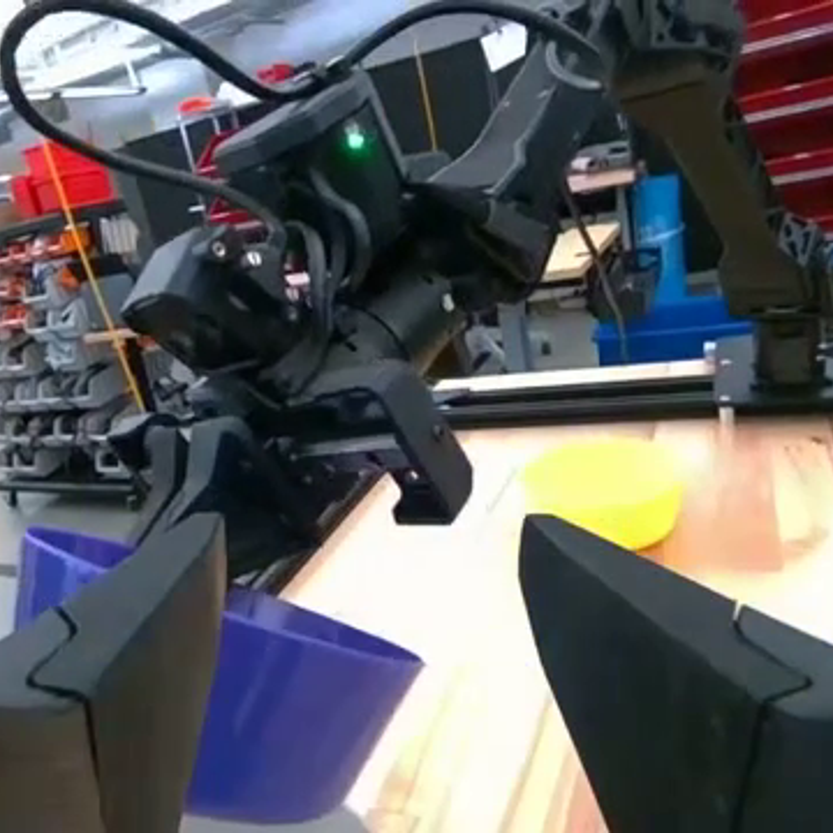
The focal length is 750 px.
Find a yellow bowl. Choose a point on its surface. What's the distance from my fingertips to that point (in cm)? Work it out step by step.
Where the fingertips would meet: pixel (378, 554), depth ≈ 11.0 cm
Yellow bowl: pixel (598, 482), depth ≈ 58.6 cm
Forward = object depth - fingertip depth = 58.6 - 11.0 = 47.6 cm
Right of the fingertips ≈ 21.6 cm
Down from the fingertips ≈ 2.7 cm
Distance = √(forward² + right² + down²) = √(47.6² + 21.6² + 2.7²) = 52.3 cm
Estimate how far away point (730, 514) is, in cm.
54.5
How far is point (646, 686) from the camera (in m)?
0.074
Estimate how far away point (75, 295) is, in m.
2.903
